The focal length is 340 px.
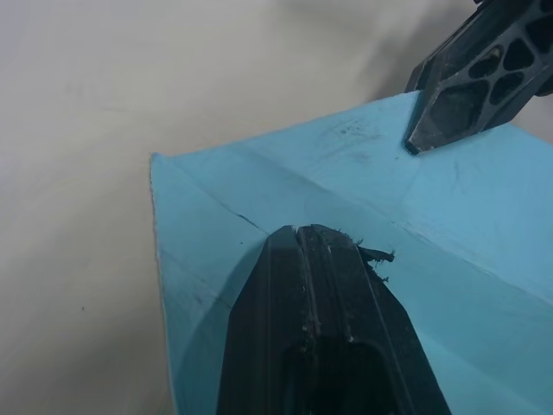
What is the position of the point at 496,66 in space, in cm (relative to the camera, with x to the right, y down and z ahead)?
(6.5, -4.2, 9.9)

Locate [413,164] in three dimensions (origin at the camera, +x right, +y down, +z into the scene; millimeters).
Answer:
(45, -14, 112)

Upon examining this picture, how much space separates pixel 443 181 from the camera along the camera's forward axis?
0.370 feet

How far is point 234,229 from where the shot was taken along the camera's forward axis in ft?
0.32

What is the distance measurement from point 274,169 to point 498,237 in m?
0.08

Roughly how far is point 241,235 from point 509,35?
0.09 m

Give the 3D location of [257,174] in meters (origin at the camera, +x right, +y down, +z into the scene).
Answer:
(-0.006, -0.010, 0.104)

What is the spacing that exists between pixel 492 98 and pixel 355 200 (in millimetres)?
55

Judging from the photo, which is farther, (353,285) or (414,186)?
(414,186)

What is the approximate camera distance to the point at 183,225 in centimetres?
9.6

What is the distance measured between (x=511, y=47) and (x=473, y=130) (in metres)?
0.03

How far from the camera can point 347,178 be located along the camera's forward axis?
4.23 inches

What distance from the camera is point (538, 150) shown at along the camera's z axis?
12.1cm

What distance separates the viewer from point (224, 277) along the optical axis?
0.294 feet

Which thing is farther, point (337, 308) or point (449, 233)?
point (449, 233)

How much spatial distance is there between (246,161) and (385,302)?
59mm

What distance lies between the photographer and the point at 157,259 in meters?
0.10

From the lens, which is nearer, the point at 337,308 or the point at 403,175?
the point at 337,308

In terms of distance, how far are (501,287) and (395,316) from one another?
61 mm

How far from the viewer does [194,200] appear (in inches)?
3.88

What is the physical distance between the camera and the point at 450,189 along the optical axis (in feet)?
0.37
